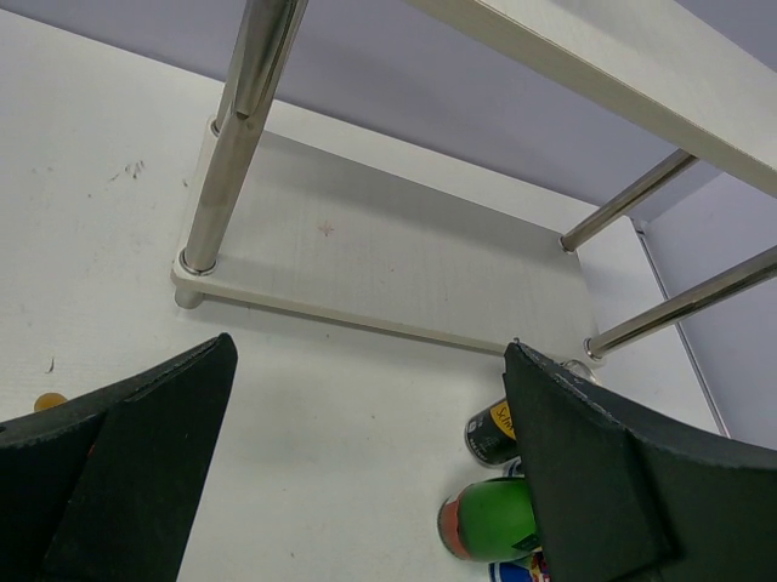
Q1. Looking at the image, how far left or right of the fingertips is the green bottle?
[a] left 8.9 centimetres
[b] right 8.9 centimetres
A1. [b]

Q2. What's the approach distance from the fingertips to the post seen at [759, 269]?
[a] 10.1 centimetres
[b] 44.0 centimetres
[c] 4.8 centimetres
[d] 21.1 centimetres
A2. [d]

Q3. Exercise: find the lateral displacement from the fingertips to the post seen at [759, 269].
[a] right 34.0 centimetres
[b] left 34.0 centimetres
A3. [a]

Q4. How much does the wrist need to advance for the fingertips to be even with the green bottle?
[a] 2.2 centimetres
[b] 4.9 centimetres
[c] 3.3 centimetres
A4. [a]

